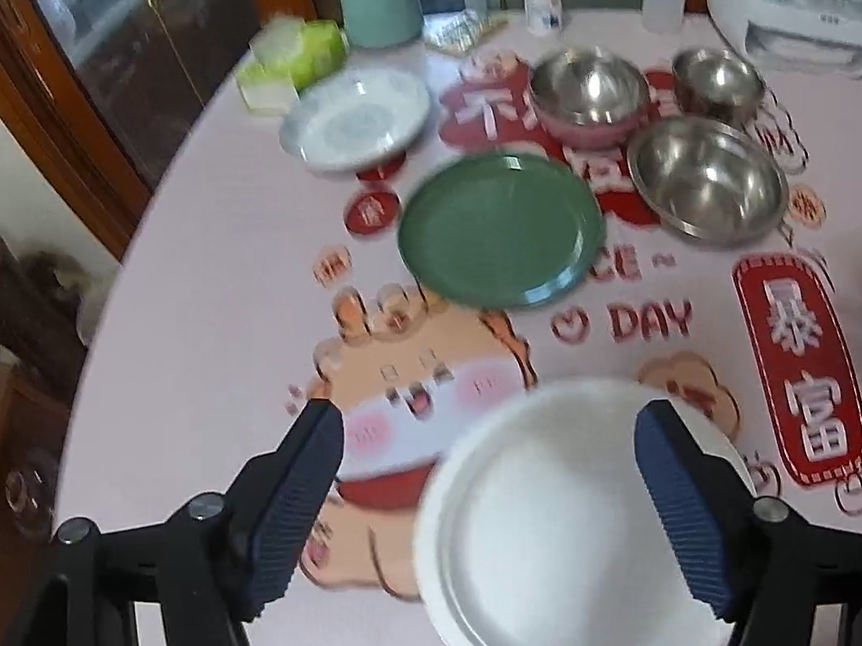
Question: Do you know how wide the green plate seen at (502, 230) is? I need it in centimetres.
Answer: about 17.8 cm

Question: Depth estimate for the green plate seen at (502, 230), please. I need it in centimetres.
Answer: about 43.9 cm

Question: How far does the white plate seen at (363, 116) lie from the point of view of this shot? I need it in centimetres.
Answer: about 55.3 cm

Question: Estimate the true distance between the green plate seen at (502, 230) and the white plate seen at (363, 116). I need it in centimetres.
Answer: about 24.5 cm

